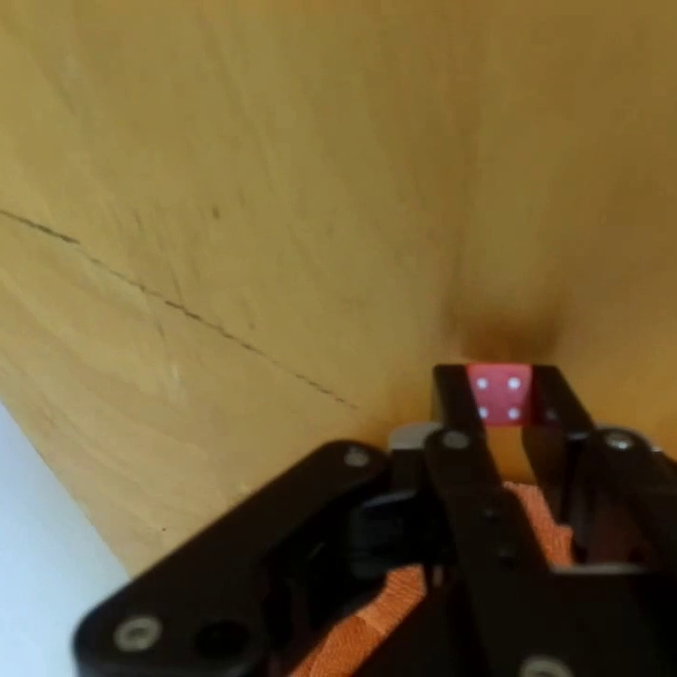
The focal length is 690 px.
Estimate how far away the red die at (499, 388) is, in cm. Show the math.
True size ≈ 1.5 cm
Edges: (499, 363), (499, 426)
Size in the image = 426 − 363 = 63 px
Distance = focal length × true size / size in the image = 690 × 1.5 / 63 = 16.4 cm
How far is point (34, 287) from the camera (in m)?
0.179
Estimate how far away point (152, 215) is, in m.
0.155
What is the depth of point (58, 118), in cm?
13.8
